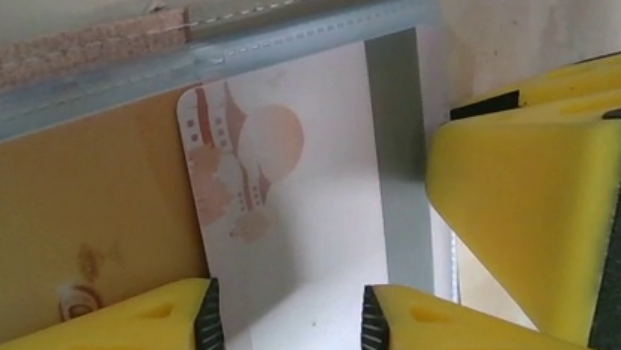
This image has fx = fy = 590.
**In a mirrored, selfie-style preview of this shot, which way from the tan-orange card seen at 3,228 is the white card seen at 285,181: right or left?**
left

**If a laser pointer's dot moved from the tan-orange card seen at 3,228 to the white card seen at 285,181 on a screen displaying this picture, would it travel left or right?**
right

